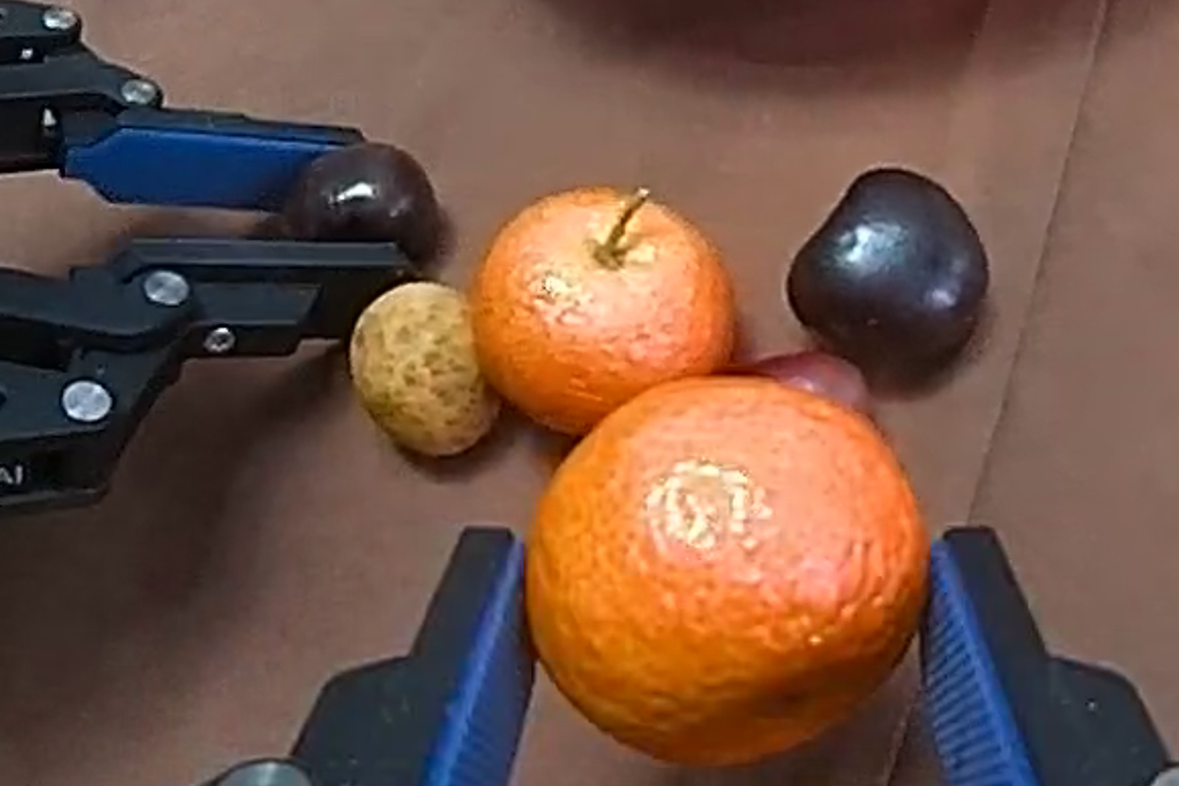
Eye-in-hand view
Planning a pinch grasp on the large orange located at <723, 556>: how wide is it? No need to be exact. Write numbers in words. Answer: four centimetres
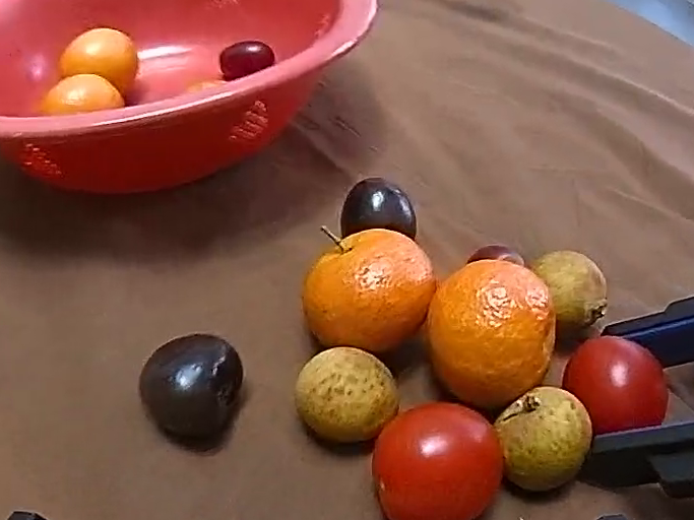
Planning a pinch grasp on the yellow fruit located at <344, 390>: how wide is it? No need to be exact. Write numbers in words. Answer: three centimetres
